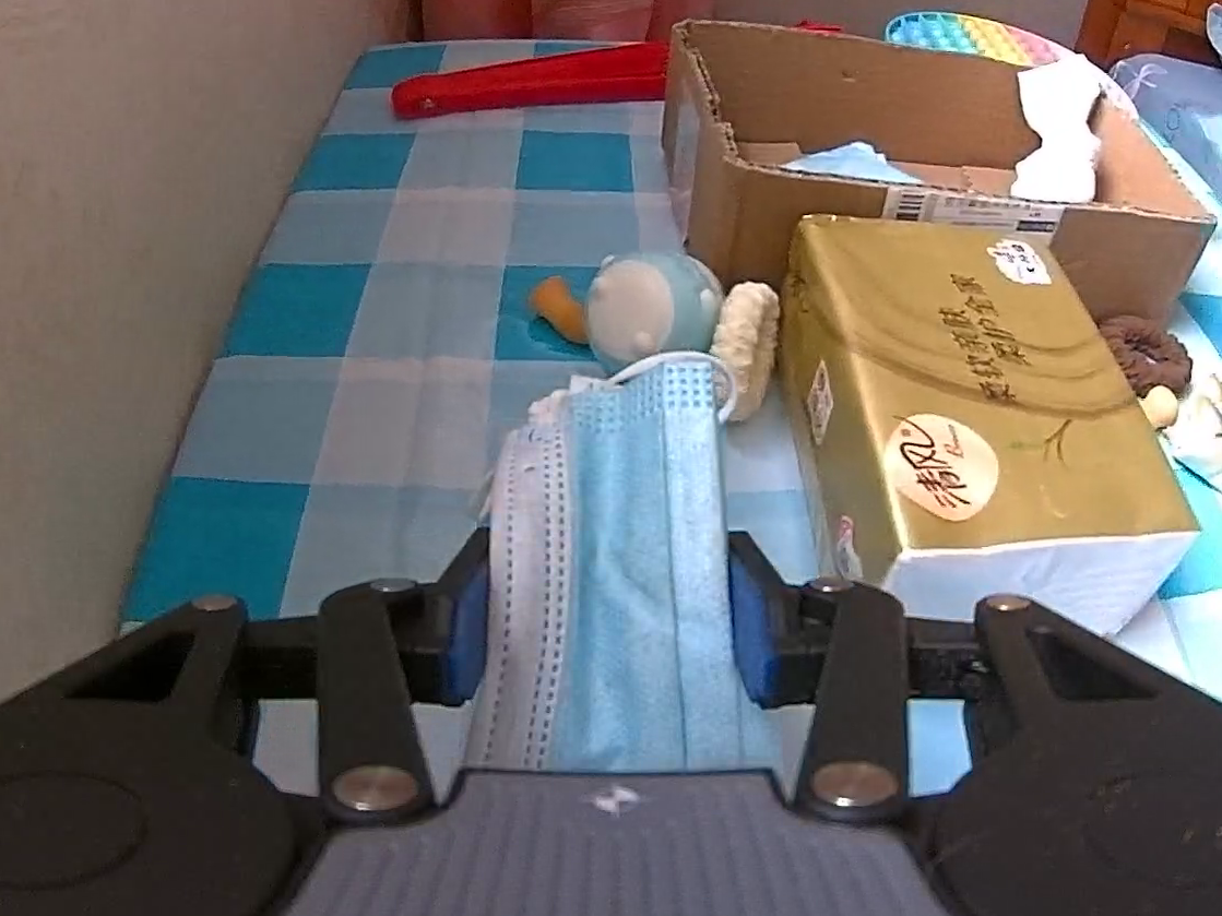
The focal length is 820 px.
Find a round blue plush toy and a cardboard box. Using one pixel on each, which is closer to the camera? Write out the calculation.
Round blue plush toy: at (651, 305), depth ≈ 25.5 cm
Cardboard box: at (979, 448), depth ≈ 18.8 cm
Compare the depths: 18.8 < 25.5
Closer to the camera: cardboard box
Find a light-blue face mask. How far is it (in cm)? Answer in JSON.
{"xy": [608, 669], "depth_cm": 11.7}
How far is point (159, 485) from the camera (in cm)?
24.2
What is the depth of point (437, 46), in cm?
49.0
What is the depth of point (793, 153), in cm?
38.9
